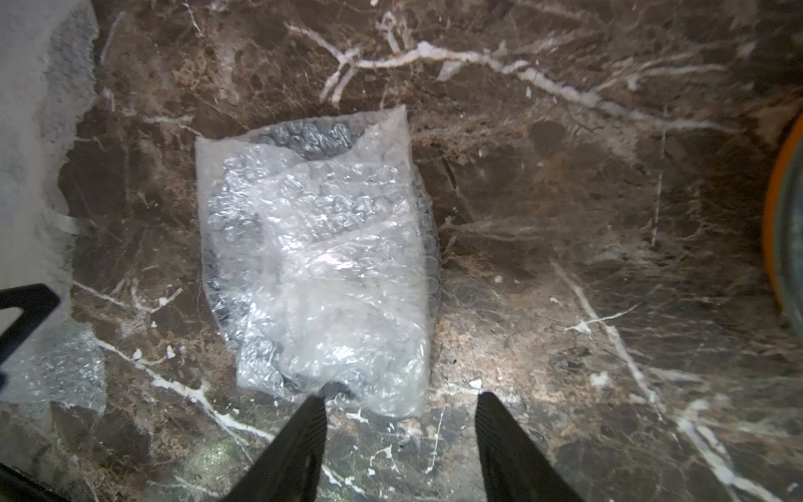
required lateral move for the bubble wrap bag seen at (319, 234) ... Left.
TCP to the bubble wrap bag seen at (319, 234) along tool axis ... 2.9 inches.
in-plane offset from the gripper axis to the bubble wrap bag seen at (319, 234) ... 1.7 inches left, 1.1 inches up.
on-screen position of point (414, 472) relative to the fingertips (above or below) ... Below.
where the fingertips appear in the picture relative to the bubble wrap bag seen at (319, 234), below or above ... Below.
